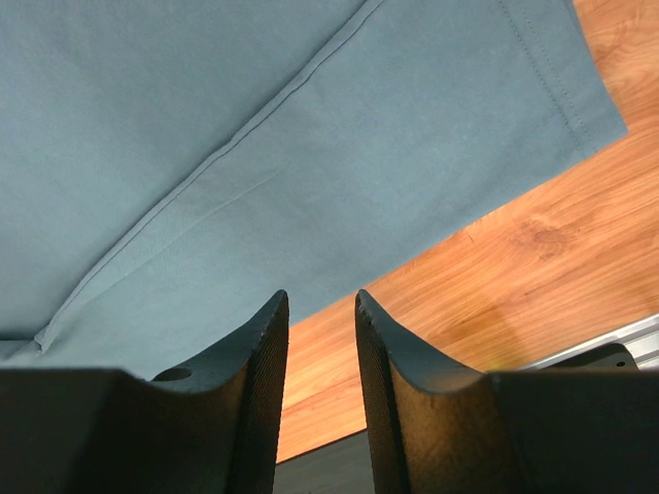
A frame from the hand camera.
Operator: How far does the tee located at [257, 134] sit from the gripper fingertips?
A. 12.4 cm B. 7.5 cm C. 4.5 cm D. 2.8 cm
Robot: A. 12.4 cm
